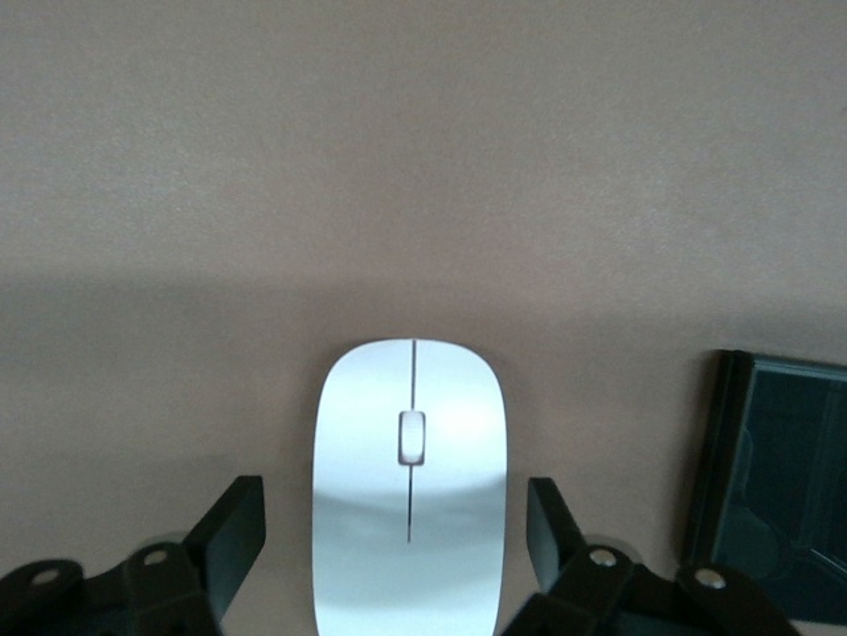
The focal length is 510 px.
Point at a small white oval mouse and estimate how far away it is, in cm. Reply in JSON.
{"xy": [410, 436], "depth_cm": 14.4}
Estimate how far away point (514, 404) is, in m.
0.168
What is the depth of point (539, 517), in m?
0.134
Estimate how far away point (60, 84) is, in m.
0.154
